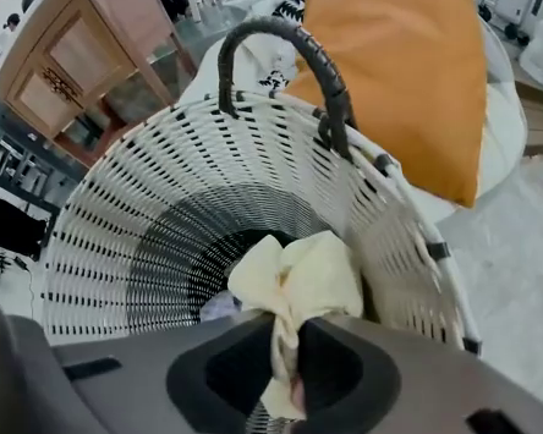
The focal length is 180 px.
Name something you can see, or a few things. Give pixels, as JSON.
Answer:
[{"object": "dark handle", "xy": [316, 59]}, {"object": "cream cloth", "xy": [291, 278]}]

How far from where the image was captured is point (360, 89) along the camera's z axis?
0.226 meters

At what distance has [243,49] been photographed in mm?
510

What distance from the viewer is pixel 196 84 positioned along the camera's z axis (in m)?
0.521

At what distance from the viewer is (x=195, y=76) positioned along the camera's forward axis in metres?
0.734

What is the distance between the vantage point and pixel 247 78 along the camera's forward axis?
1.723 ft

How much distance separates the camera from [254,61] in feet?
1.698

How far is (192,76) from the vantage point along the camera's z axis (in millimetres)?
722

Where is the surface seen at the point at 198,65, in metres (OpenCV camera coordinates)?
(-0.358, -0.713, 0.707)

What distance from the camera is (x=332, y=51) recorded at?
0.778 ft
